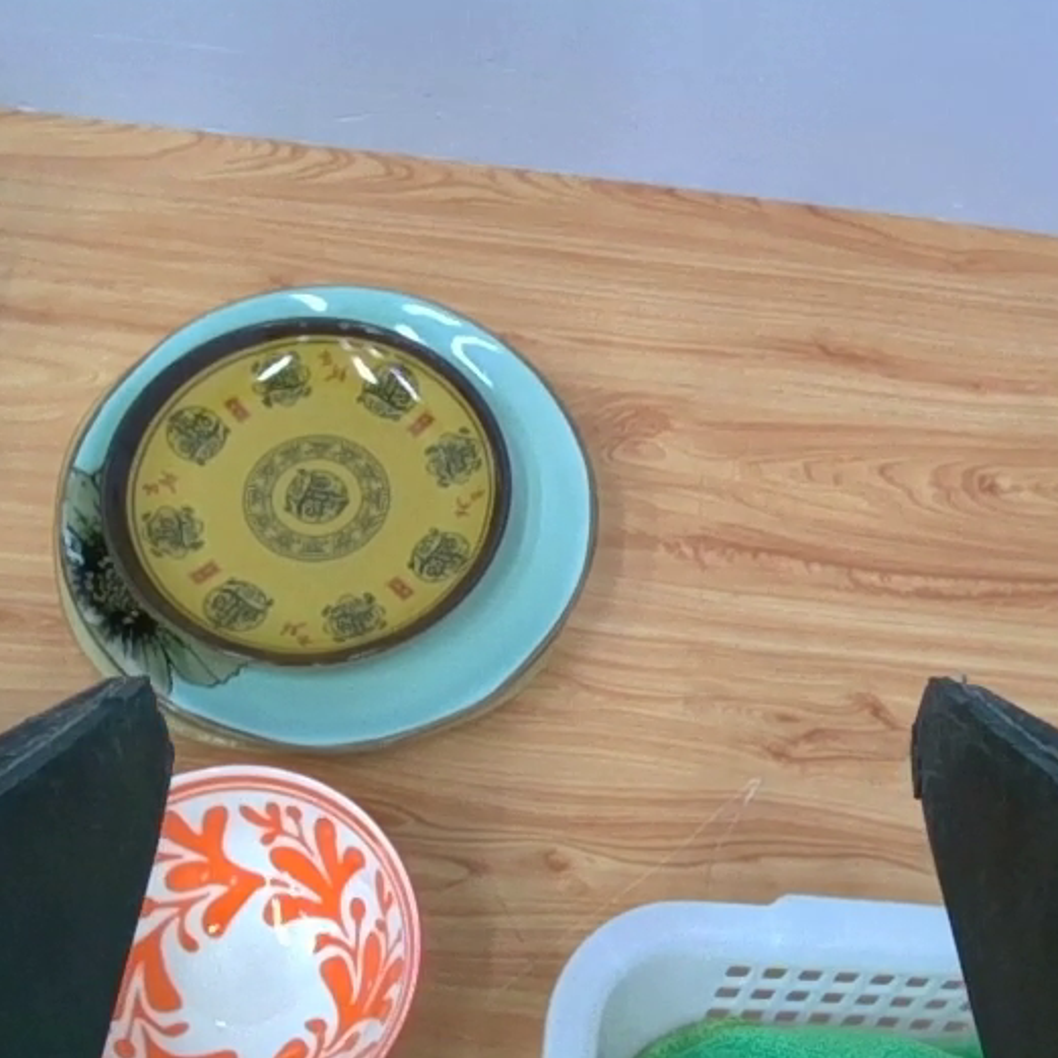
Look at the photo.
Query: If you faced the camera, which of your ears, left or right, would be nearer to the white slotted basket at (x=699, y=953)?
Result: left
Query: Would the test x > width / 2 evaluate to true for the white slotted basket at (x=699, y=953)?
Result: yes
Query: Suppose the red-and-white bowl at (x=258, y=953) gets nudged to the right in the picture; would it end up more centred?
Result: yes
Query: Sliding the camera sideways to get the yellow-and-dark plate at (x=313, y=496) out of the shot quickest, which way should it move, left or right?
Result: right
